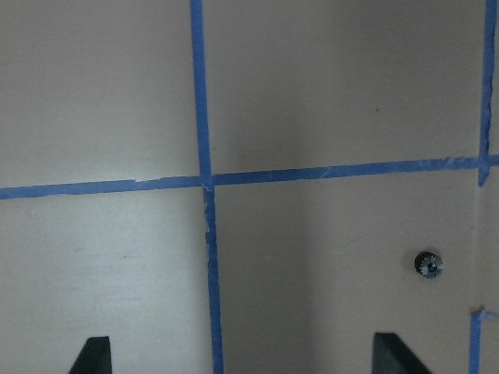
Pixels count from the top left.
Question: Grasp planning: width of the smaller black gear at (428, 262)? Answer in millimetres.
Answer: 25 millimeters

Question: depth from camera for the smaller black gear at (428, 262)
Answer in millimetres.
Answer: 380 millimeters

